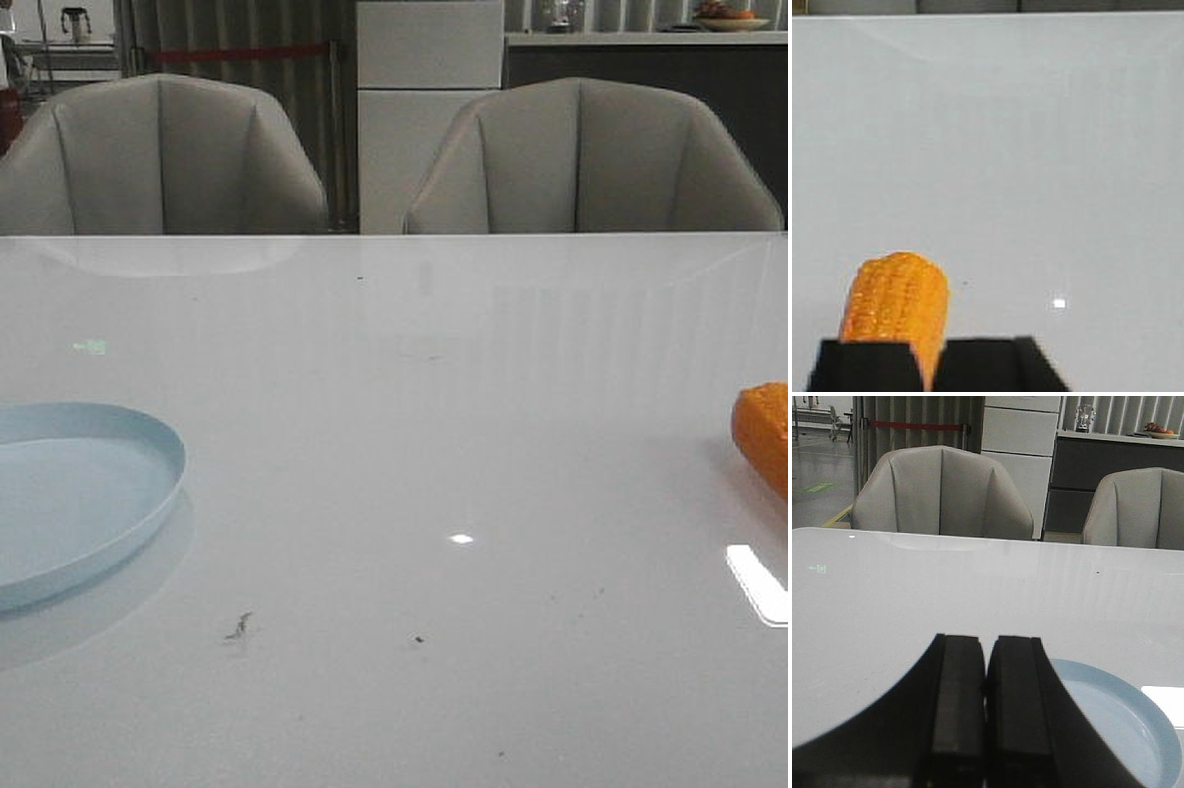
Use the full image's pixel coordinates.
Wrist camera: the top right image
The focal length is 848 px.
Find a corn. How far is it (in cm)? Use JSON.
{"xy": [896, 299], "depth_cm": 36.5}
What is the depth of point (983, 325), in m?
0.417
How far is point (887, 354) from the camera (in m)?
0.115
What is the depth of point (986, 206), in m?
0.524
